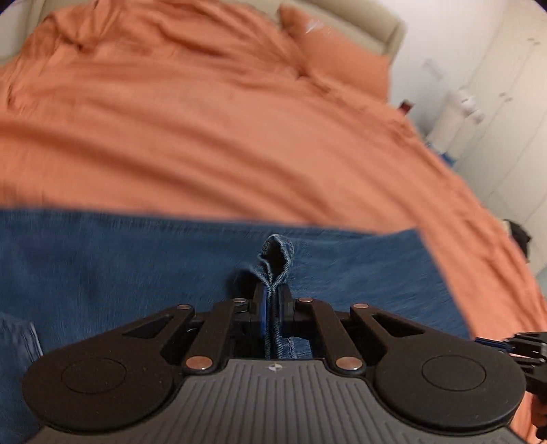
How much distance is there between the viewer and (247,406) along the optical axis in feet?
0.15

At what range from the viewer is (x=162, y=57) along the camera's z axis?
18.62 inches

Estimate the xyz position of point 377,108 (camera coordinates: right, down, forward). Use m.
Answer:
(0.428, -0.494, 0.902)

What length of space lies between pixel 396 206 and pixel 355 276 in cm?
20.3

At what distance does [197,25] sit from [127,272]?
0.77 m

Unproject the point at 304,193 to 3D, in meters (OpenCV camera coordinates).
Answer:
(0.036, -0.041, 0.287)

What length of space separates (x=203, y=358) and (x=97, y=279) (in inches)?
4.80

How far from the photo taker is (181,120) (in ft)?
0.98

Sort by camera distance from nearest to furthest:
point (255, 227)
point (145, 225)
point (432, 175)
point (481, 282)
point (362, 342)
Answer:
point (362, 342), point (145, 225), point (255, 227), point (481, 282), point (432, 175)

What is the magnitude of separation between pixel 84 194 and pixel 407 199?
45.5 cm

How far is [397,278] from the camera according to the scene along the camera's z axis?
0.24 m

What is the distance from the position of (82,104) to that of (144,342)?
1.169 ft

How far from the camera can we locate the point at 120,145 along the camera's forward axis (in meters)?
0.22

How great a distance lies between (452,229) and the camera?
420 mm

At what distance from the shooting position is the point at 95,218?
0.16m

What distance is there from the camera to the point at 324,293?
194mm

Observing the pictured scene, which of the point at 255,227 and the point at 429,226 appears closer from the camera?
the point at 255,227

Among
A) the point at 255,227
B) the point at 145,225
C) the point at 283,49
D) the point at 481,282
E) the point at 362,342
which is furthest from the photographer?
the point at 283,49

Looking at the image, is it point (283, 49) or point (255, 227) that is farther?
point (283, 49)

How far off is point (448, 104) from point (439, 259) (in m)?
1.71

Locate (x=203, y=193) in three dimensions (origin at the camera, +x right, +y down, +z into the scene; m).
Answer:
(-0.063, -0.032, 0.228)

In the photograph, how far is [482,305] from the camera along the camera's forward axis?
0.29m

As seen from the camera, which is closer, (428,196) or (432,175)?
(428,196)
